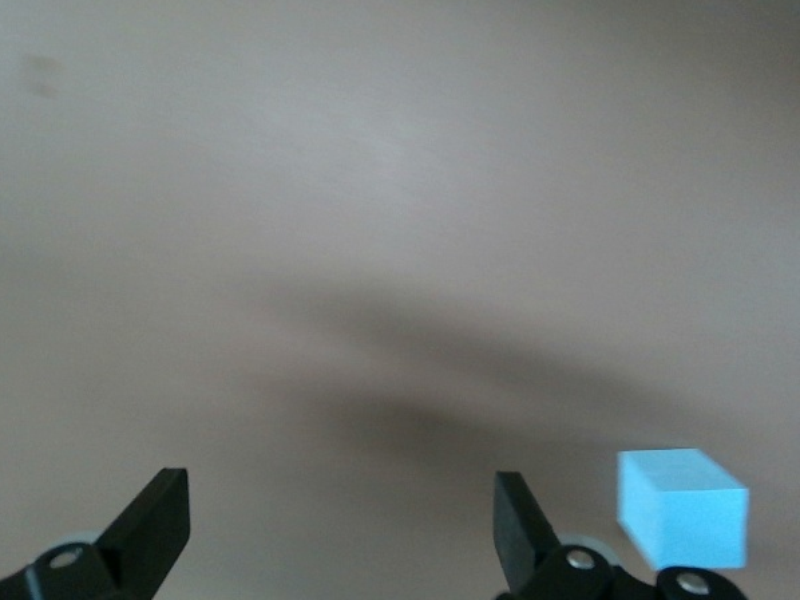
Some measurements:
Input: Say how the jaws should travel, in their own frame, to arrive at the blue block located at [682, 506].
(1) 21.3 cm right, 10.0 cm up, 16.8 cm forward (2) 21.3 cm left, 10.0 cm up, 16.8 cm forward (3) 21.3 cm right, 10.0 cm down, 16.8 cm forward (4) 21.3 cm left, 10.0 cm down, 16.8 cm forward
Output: 3
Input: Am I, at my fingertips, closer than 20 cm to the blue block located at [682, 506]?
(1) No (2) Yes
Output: 1
